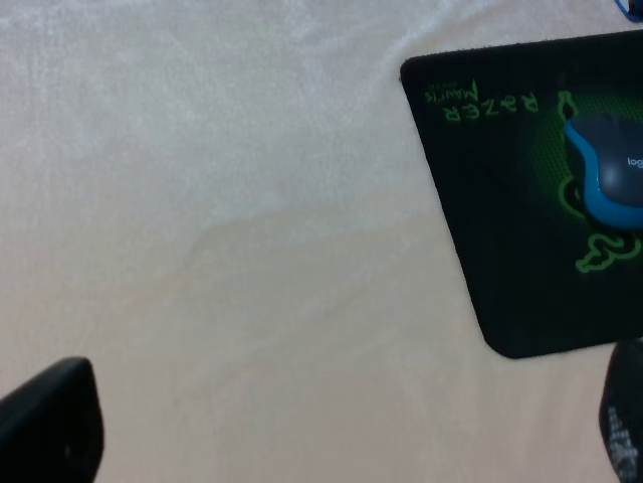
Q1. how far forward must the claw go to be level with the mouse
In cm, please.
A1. Looks like 26.8 cm.

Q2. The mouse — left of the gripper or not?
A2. No.

